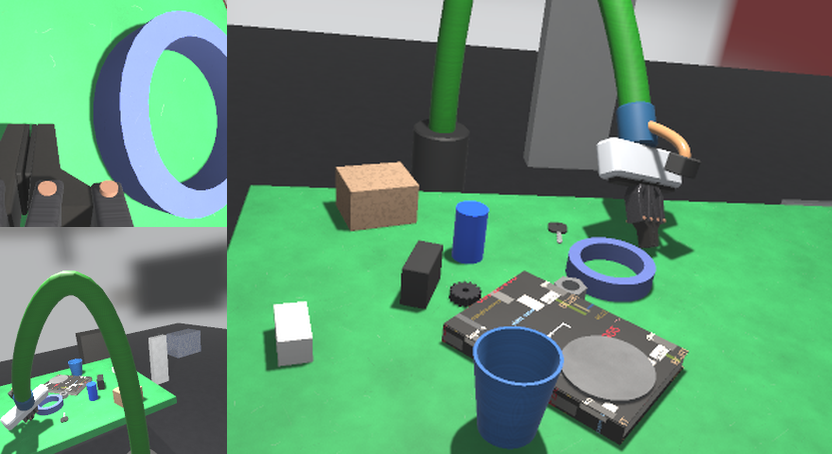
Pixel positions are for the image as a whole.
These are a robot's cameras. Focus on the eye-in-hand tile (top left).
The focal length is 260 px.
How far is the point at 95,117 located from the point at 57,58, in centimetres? 3.2 centimeters
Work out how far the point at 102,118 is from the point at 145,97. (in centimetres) 2.1 centimeters
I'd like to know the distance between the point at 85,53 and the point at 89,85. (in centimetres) 1.6 centimeters
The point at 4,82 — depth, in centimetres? 10.1 centimeters
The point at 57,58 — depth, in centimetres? 11.4 centimeters
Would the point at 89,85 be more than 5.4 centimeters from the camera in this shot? yes
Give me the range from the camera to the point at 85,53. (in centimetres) 12.1 centimeters
